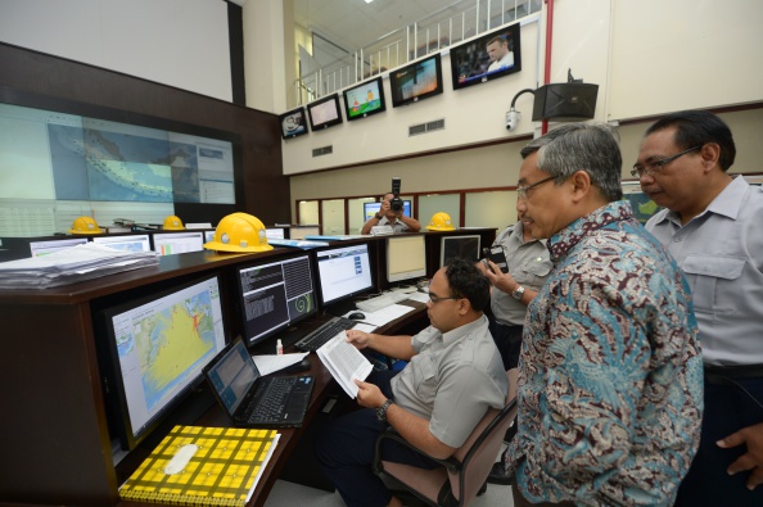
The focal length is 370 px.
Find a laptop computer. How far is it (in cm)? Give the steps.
Pixel: (256, 390)
Edge pixels: (206, 366), (303, 415)
Size in pixels = sqrt((303 - 206)^2 + (415 - 366)^2) = 109 px
Actual size ≈ 35.1 cm
Depth = focal length * actual size / size in pixels = 370 * 35.1 / 109 = 119.1 cm
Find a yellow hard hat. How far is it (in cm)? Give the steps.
Pixel: (239, 234)
Edge pixels: (204, 243), (265, 232)
Size in pixels = sqrt((265 - 204)^2 + (243 - 232)^2) = 62 px
Actual size ≈ 24.7 cm
Depth = focal length * actual size / size in pixels = 370 * 24.7 / 62 = 147.4 cm
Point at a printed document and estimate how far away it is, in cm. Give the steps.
Pixel: (344, 362)
Edge pixels: (330, 339), (356, 395)
Size in pixels = sqrt((356 - 330)^2 + (395 - 339)^2) = 62 px
Actual size ≈ 25.6 cm
Depth = focal length * actual size / size in pixels = 370 * 25.6 / 62 = 152.8 cm
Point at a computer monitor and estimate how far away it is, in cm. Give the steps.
Pixel: (158, 353)
Edge pixels: (112, 435), (207, 276)
Size in pixels = sqrt((207 - 112)^2 + (435 - 276)^2) = 185 px
Actual size ≈ 52.6 cm
Depth = focal length * actual size / size in pixels = 370 * 52.6 / 185 = 105.2 cm
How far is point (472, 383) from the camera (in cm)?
119.8
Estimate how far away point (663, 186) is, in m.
1.25
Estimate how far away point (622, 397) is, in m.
0.73
